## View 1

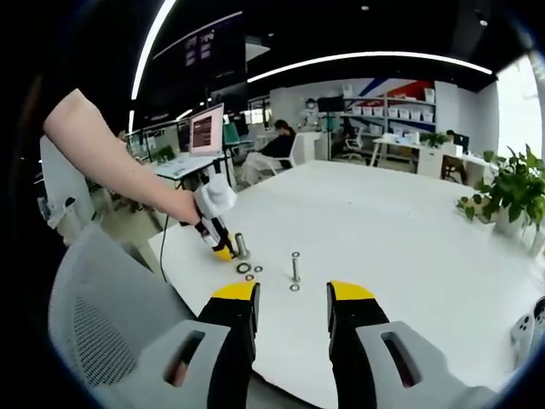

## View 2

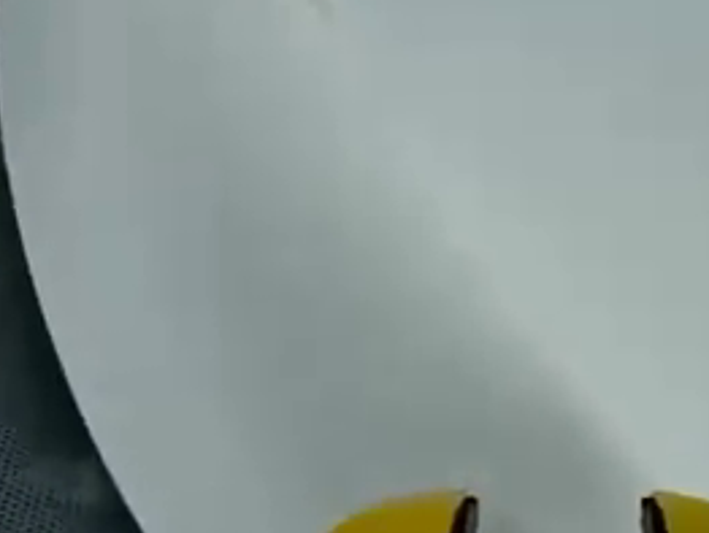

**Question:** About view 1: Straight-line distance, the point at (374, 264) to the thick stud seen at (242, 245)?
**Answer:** roughly 30.7 cm

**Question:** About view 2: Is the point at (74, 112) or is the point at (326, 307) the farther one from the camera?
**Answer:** the point at (74, 112)

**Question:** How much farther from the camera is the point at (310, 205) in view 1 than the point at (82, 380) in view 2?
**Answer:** 43.7 cm

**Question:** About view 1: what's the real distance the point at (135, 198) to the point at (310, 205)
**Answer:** roughly 54.5 cm

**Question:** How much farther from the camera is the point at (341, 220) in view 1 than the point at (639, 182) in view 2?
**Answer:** 37.5 cm

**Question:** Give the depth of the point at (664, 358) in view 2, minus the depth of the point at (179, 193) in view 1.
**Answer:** -16.1 cm

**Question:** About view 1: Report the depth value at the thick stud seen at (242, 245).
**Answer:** roughly 40.6 cm

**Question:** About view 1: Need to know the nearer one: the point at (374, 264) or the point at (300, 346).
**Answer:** the point at (300, 346)

